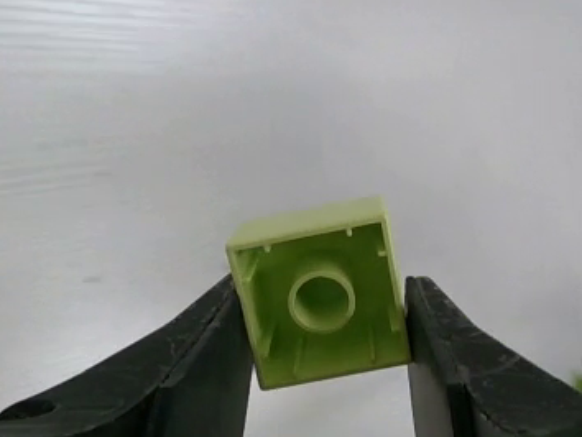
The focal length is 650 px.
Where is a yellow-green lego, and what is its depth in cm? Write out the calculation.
Position in the image: (313, 271)
Endpoints: (302, 211), (335, 375)
Size in pixels = sqrt((335 - 302)^2 + (375 - 211)^2) = 167 px
Actual size: about 3.4 cm
Depth = focal length * actual size / size in pixels = 650 * 3.4 / 167 = 13.2 cm
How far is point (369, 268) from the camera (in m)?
0.130
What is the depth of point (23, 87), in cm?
26.5
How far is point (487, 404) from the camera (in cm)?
7.4
